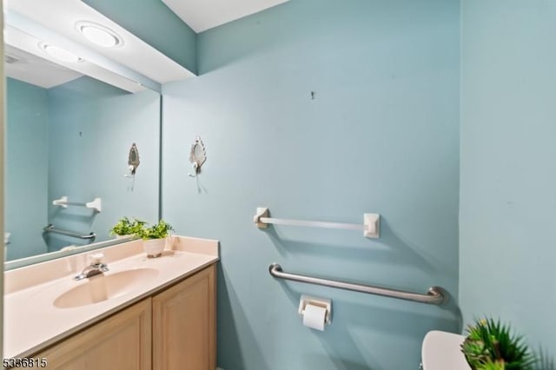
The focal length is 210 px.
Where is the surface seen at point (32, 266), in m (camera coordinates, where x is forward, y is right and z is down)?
(1.00, -1.17, 0.39)

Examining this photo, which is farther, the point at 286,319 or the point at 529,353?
the point at 286,319

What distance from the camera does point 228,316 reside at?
1.37 metres

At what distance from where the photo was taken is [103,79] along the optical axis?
4.36 feet

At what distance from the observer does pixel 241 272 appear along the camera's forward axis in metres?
1.34

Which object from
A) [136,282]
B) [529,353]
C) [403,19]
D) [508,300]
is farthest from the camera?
[136,282]

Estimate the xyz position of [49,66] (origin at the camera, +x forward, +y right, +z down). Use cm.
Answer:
(109, -119, -62)

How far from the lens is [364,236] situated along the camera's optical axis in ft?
3.43

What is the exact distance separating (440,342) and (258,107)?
1334 mm

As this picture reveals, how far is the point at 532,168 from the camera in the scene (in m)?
0.49

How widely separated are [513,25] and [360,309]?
1.19m

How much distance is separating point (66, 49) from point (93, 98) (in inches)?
11.6

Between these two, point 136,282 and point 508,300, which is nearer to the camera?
point 508,300

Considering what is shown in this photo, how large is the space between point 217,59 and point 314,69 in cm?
70

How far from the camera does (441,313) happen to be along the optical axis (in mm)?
927

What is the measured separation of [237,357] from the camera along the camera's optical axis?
52.7 inches

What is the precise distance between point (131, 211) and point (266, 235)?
1010mm

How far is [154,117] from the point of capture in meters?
1.57

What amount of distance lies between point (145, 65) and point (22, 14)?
52 centimetres

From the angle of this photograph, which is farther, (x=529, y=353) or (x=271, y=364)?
(x=271, y=364)

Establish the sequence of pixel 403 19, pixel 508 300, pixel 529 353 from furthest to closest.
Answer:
pixel 403 19 > pixel 508 300 > pixel 529 353

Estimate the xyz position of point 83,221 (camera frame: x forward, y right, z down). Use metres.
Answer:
(1.26, -1.16, 0.22)

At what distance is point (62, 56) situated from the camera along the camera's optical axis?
3.66 ft
